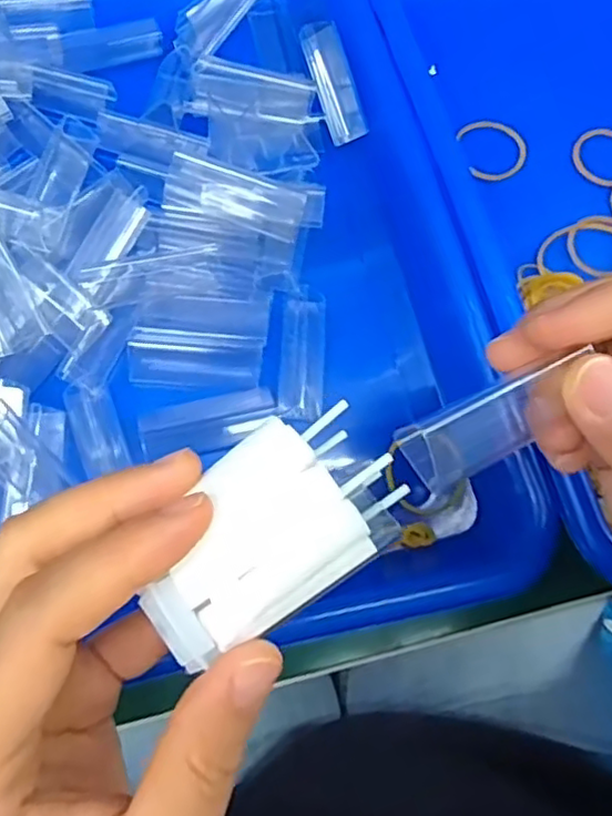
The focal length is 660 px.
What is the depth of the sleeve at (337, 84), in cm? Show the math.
Opposite edges: (314, 23), (353, 141)
Physical size ≈ 5.8 cm
Apparent size = √((353 - 314)² + (141 - 23)²) = 124 px
Depth = focal length · physical size / apparent size = 660 · 5.8 / 124 = 30.9 cm
